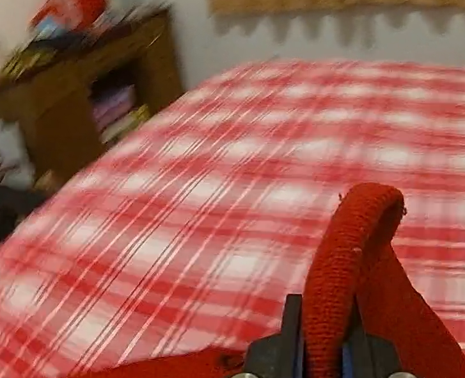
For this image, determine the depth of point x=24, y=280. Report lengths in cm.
64.8 cm
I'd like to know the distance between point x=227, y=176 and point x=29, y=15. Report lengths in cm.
204.1 cm
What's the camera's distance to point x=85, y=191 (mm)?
868 mm
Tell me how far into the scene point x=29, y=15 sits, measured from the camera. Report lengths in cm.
199.8 cm
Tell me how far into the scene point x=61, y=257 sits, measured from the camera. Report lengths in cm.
67.9 cm
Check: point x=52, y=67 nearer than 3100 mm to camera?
yes
